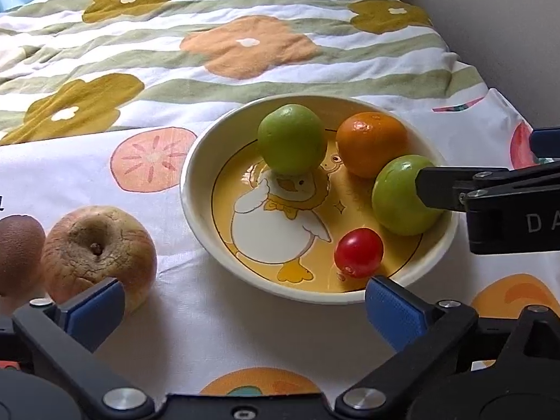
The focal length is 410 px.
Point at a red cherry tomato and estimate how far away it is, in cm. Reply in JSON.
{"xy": [357, 252], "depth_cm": 24.1}
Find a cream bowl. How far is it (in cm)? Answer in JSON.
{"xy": [196, 193], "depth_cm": 28.2}
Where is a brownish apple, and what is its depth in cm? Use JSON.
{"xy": [96, 248], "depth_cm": 21.6}
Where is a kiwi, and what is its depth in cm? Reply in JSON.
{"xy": [12, 254], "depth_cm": 24.2}
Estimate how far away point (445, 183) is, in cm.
16.3
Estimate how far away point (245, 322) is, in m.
0.241
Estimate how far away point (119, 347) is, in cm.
23.0
